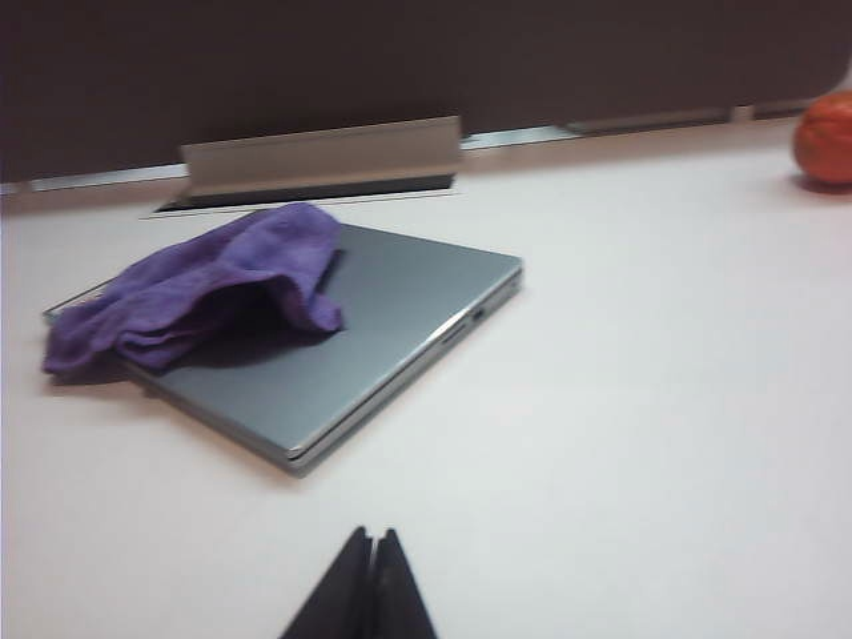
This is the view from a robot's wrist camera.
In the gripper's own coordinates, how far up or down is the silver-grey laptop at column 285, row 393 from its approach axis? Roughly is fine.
down: 14 centimetres

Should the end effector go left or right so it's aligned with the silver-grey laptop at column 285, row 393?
left

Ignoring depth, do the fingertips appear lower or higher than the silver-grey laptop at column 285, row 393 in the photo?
lower

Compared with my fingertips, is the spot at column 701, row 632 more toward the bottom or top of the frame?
bottom

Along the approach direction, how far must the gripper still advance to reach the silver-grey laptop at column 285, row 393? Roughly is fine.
roughly 21 centimetres

